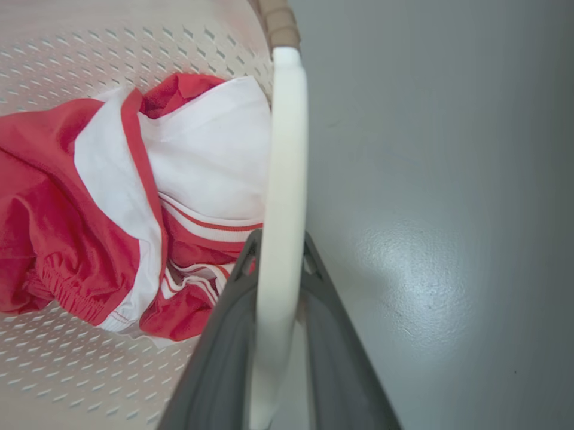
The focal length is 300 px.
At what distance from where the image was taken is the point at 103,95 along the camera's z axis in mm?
196

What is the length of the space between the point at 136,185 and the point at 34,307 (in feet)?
0.444

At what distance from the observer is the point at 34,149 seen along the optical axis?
174 mm

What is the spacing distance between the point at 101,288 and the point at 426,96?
0.853ft

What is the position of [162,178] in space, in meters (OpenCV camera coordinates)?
(-0.076, -0.022, 0.174)

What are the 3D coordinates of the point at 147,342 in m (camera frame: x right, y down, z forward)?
(-0.103, 0.095, 0.209)

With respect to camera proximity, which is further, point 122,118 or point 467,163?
point 467,163

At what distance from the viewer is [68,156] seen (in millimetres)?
171

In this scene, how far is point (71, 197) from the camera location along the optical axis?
0.178m

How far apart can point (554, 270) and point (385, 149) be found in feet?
0.464

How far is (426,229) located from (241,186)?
5.50 inches

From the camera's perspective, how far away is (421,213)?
22.2cm

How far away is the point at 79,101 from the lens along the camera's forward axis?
184 millimetres

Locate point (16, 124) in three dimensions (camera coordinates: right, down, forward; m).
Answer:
(-0.177, -0.060, 0.175)

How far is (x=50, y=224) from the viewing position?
0.558ft

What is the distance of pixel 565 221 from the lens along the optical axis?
202 millimetres

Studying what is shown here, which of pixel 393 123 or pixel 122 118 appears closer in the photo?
pixel 122 118

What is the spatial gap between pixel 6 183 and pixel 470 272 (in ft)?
1.063

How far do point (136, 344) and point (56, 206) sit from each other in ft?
0.368

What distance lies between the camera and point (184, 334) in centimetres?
18.3
